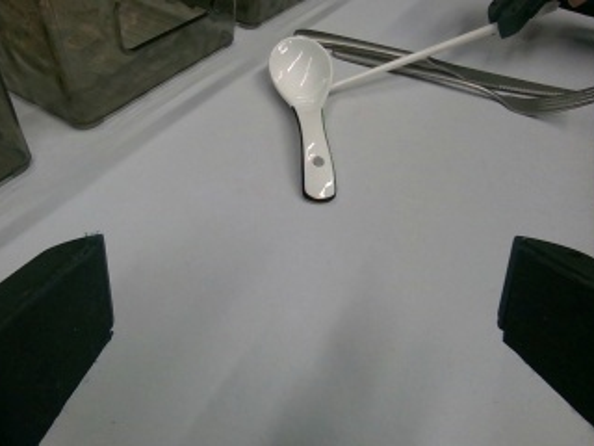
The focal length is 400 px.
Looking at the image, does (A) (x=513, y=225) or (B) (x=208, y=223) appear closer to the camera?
(B) (x=208, y=223)

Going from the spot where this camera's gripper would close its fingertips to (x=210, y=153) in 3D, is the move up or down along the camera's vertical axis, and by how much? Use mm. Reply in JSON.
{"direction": "up", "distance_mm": 46}

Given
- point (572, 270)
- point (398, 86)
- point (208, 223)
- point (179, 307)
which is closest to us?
point (572, 270)

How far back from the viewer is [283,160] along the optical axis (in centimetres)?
22.5

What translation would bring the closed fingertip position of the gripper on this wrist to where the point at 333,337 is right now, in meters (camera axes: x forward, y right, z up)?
(0.046, 0.012, -0.037)

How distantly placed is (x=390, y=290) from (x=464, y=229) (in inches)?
2.41

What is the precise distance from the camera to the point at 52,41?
0.182m

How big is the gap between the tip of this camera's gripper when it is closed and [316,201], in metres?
0.096

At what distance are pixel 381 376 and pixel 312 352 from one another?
27 millimetres

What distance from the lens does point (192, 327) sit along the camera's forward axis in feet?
0.499

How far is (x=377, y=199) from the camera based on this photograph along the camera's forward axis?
0.216m

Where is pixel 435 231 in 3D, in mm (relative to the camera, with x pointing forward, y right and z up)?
(207, 69, -4)

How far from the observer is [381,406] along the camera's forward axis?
0.145 metres

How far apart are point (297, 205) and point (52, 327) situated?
14.6cm

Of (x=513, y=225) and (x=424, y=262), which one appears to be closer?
(x=424, y=262)

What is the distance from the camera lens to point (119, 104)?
22.7 centimetres

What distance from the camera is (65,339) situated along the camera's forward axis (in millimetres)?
71

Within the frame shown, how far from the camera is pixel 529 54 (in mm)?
370

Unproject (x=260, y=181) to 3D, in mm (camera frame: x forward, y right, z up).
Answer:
(211, -19, 22)

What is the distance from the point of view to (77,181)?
19.1 cm

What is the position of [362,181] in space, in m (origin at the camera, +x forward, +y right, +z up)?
(0.224, 0.036, 0.023)

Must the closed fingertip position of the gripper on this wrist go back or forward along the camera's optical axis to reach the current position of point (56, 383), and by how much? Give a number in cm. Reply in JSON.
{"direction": "back", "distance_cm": 4.5}

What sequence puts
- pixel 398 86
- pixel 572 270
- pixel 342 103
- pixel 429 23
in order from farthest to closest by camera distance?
pixel 429 23 → pixel 398 86 → pixel 342 103 → pixel 572 270

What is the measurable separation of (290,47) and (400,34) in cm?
13.6

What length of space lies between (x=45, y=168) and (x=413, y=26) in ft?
1.093

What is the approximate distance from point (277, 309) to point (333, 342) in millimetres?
25
